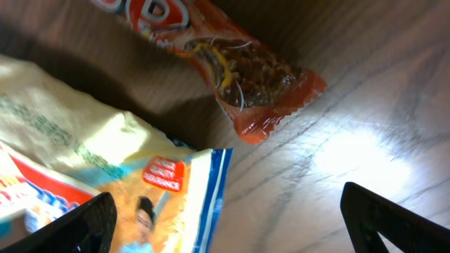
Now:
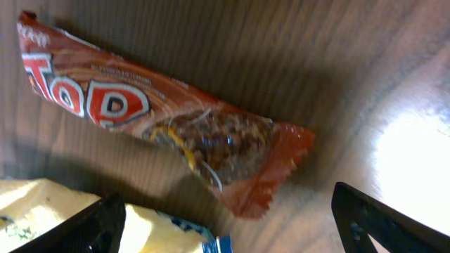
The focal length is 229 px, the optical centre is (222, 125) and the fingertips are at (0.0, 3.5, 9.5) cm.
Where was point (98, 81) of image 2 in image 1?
out of view
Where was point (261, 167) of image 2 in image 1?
[278, 100]
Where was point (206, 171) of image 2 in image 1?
[236, 91]
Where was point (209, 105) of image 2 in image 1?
[249, 38]
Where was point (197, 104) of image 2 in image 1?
[236, 34]
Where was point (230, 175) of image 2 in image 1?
[254, 99]
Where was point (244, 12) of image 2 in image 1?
out of view
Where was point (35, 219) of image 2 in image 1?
[32, 100]
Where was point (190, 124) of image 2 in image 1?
[233, 48]
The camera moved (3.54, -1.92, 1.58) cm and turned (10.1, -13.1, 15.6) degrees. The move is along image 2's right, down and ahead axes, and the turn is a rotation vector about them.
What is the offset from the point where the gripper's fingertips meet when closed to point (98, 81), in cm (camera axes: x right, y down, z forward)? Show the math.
In image 1: out of view, so can't triangulate
Estimated depth ≈ 11.9 cm
Right of the camera ≈ -6.6 cm
Down from the camera ≈ -2.3 cm
From the fingertips = (right, down, depth) − fingertips = (-6.6, -2.3, 11.9) − (0.0, 3.5, 9.5) = (-6.6, -5.8, 2.4) cm
Would the fingertips close on that exact spot? no
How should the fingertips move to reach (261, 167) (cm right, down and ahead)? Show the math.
In image 1: (278, 100)
Lens distortion: small
Corrected for the turn = (278, 100) rotated by (-10.1, 13.1, -15.6) degrees = (332, 117)
Shift in x = 332 − 261 = 71 px
Pixels from centre = 332 − 222 = 110 px
Depth = (focal length × move right − pixels from centre × move ahead) ÷ shift = (229 × 3.54 − 110 × 1.58) ÷ 71 = (810.66 − 173.8) ÷ 71 = 636.86 ÷ 71 = 9.0 cm
Right of the camera = (x − centre x) × depth ÷ focal length = (261 − 222) × 9.0 ÷ 229 = 1.5 cm
Down from the camera = (y − centre y) × depth ÷ focal length = (167 − 125) × 9.0 ÷ 229 = 1.7 cm
From the fingertips = (right, down, depth) − fingertips = (1.5, 1.7, 9.0) − (0.0, 3.5, 9.5) = (1.5, -1.8, -0.5) cm
Would the fingertips close on that exact spot? no
